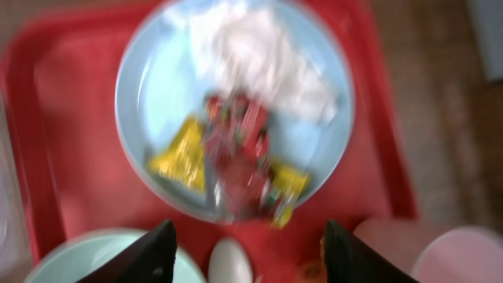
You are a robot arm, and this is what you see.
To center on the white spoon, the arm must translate left.
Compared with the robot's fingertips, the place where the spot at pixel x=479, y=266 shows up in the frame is lower.
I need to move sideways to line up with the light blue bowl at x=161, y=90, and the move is 0.073 meters to the left.
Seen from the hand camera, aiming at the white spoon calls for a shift down.
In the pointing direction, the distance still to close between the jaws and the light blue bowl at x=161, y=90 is 0.133 meters.
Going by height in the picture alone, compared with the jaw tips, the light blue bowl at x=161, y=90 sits higher.
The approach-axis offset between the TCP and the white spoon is 0.064 meters.
